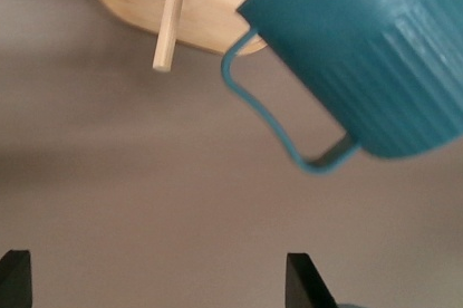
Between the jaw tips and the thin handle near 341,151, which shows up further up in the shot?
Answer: The thin handle near 341,151
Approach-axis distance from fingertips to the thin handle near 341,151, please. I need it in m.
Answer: 0.046 m
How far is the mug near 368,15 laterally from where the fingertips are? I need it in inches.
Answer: 3.0 in right
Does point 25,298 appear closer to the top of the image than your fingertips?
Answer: No
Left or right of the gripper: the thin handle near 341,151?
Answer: Right
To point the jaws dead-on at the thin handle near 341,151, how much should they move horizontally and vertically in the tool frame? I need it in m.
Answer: 0.084 m right, then 0.033 m up
